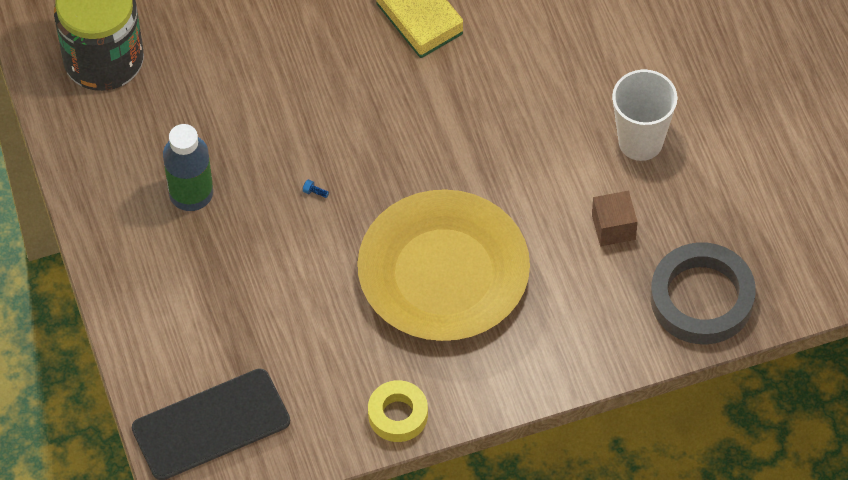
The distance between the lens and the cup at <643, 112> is 3.61 m.
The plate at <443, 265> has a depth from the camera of 3.54 m.
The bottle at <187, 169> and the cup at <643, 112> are 0.50 m apart.
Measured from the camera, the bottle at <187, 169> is 3.51 m away.
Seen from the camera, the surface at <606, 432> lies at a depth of 4.21 m.
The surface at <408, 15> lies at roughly 3.67 m from the camera.
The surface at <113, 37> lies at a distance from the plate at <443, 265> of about 0.43 m.
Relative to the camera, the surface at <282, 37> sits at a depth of 3.69 m.
